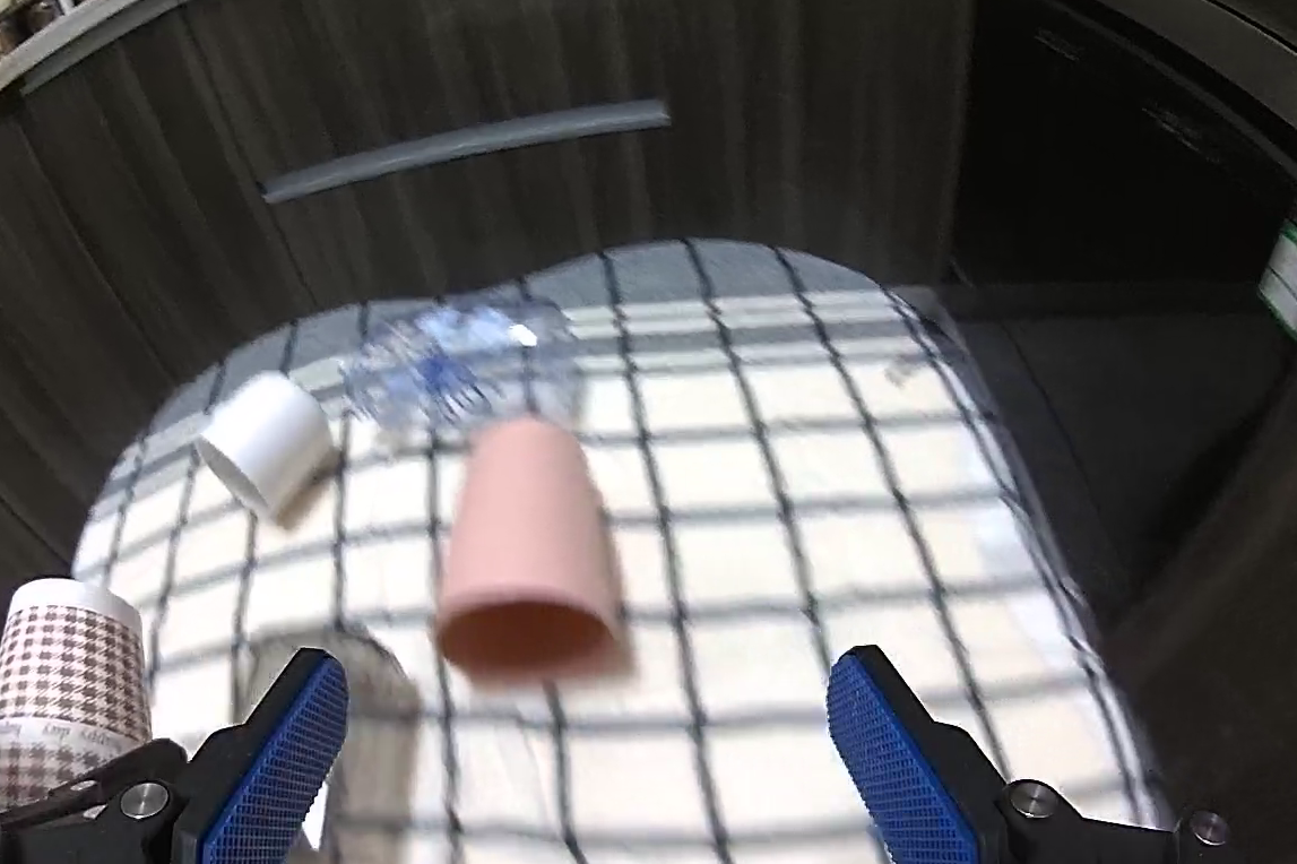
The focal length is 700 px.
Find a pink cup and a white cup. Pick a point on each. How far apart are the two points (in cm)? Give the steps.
Pink cup: at (529, 587), depth ≈ 24.9 cm
White cup: at (266, 443), depth ≈ 35.7 cm
Difference across the image ≈ 16.6 cm
Depth difference = 35.7 - 24.9 = 10.8 cm
Straight-line distance = √(difference across the image² + depth difference²) = √(16.6² + 10.8²) = 19.8 cm
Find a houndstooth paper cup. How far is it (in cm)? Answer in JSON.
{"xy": [65, 699], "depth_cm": 15.1}
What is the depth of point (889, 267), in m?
0.981
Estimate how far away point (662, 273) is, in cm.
47.3
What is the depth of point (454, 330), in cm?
35.7
